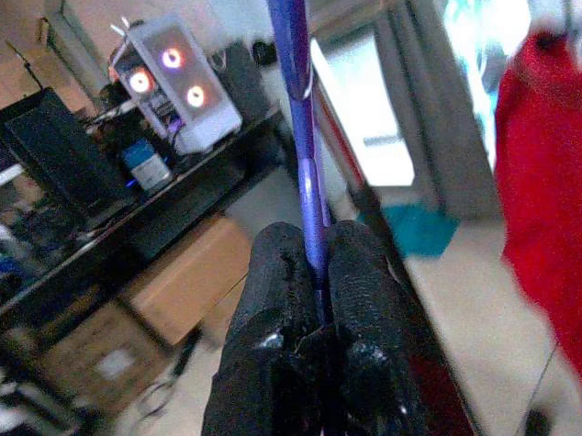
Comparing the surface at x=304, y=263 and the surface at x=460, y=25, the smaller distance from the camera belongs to the surface at x=304, y=263.
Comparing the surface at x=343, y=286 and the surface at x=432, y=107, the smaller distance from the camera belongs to the surface at x=343, y=286.
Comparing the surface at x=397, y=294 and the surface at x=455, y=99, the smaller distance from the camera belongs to the surface at x=397, y=294.
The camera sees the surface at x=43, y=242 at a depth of one hundred twenty centimetres.
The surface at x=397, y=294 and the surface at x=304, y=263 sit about two centimetres from each other.
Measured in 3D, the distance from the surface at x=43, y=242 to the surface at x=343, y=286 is one hundred forty centimetres.
